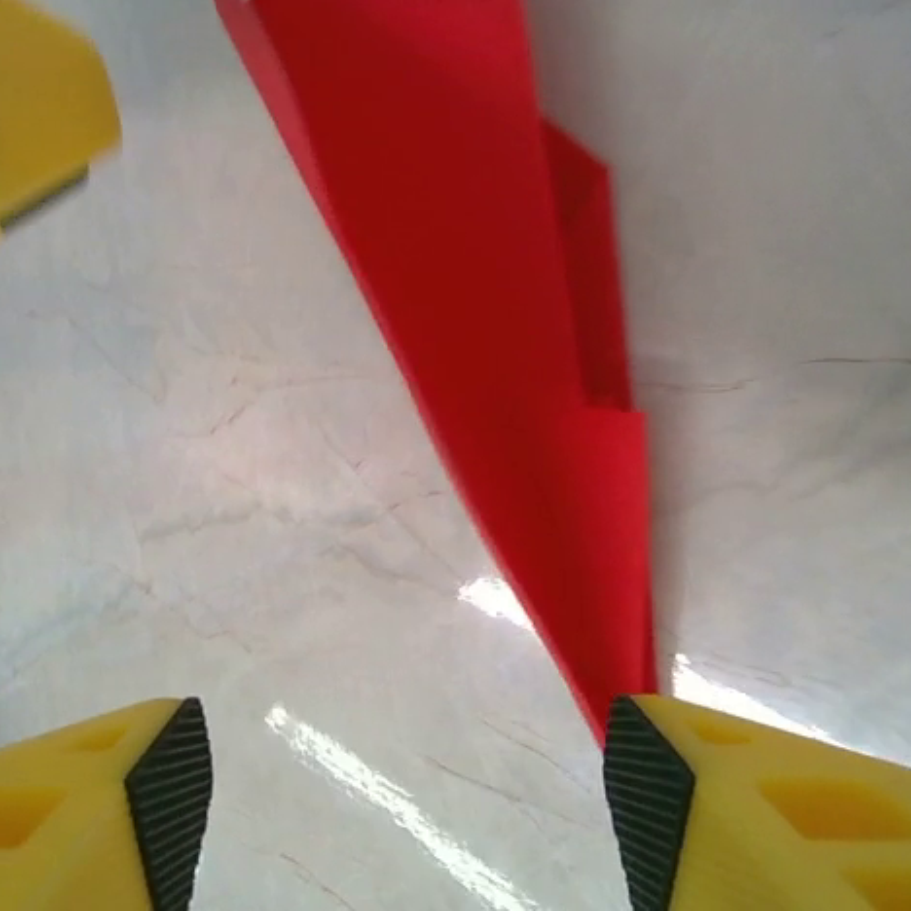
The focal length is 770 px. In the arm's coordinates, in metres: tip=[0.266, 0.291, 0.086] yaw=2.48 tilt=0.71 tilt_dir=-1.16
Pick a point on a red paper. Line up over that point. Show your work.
Red paper: pixel (466, 209)
Spot straight below the gripper: (631, 580)
Offset right in the picture ≈ -0.038 m
Offset up in the picture ≈ 0.075 m
Picture right, in the arm's axes = (cos(yaw), sin(yaw)) = (cos(2.48), sin(2.48)) = (-0.789, 0.614)
Picture up, in the arm's axes = (-sin(yaw), cos(yaw)) = (-0.614, -0.789)
Move = offset right · picture right + offset up · picture up = -0.038 · (-0.789, 0.614) + 0.075 · (-0.614, -0.789) = (-0.016, -0.083) m
Target = tip + move = (0.266, 0.291) + (-0.016, -0.083) = (0.250, 0.208) m
Distance to move = √((-0.016)² + (-0.083)²) = 0.085 m
Lined up to begin with (within 0.02 m)? 0.085 ≥ 0.02, so no
